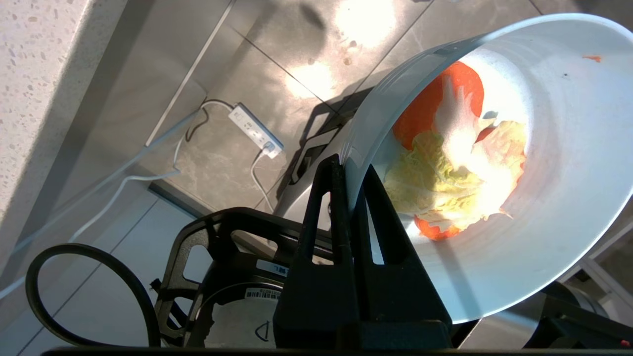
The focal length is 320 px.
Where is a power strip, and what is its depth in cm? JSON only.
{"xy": [243, 117], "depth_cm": 105.6}
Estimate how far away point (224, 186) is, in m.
1.21
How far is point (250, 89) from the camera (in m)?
1.04
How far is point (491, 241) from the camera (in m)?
0.22
